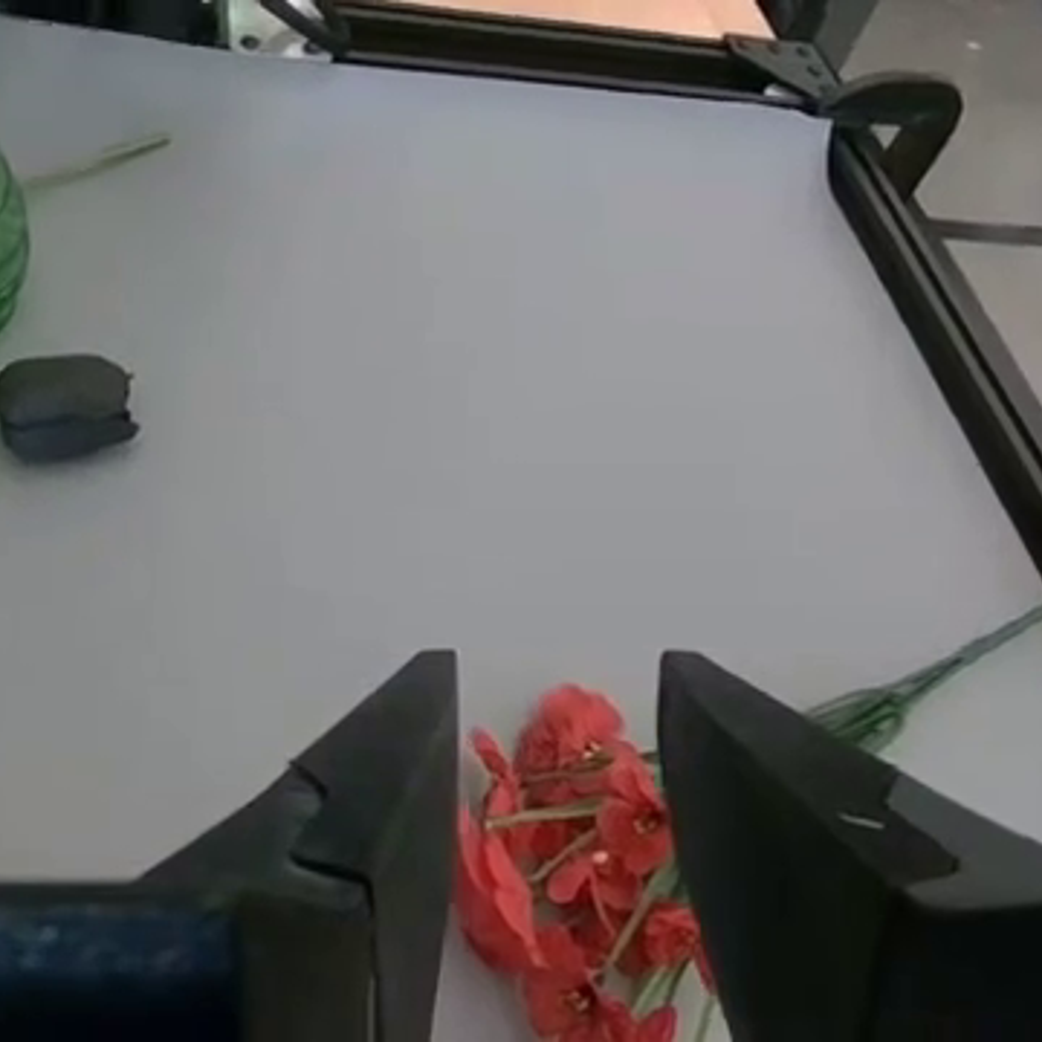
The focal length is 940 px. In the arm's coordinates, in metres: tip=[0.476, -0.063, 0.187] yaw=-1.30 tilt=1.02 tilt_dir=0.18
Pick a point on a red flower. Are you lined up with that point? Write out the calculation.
Red flower: pixel (490, 884)
Spot straight below the gripper: (405, 1005)
Offset right in the image ≈ 0.017 m
Offset up in the image ≈ 0.021 m
Image right, in the arm's axes = (cos(yaw), sin(yaw)) = (cos(-1.30), sin(-1.30)) = (0.267, -0.964)
Image up, in the arm's axes = (-sin(yaw), cos(yaw)) = (0.964, 0.267)
Move = offset right * image right + offset up * image up = 0.017 * (0.267, -0.964) + 0.021 * (0.964, 0.267) = (0.025, -0.011) m
Goal = tip + move = (0.476, -0.063) + (0.025, -0.011) = (0.501, -0.074) m
Length of the move = sqrt(0.025^2 + (-0.011)^2) = 0.027 m
Lined up (within 0.02 m)? 0.027 >= 0.02, so no
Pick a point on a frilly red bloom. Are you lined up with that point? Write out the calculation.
Frilly red bloom: pixel (632, 814)
Spot straight below the gripper: (405, 1005)
Offset right in the image ≈ 0.059 m
Offset up in the image ≈ 0.045 m
Image right, in the arm's axes = (cos(yaw), sin(yaw)) = (cos(-1.30), sin(-1.30)) = (0.267, -0.964)
Image up, in the arm's axes = (-sin(yaw), cos(yaw)) = (0.964, 0.267)
Move = offset right * image right + offset up * image up = 0.059 * (0.267, -0.964) + 0.045 * (0.964, 0.267) = (0.059, -0.045) m
Goal = tip + move = (0.476, -0.063) + (0.059, -0.045) = (0.535, -0.108) m
Length of the move = sqrt(0.059^2 + (-0.045)^2) = 0.074 m
Lined up (within 0.02 m)? 0.074 >= 0.02, so no
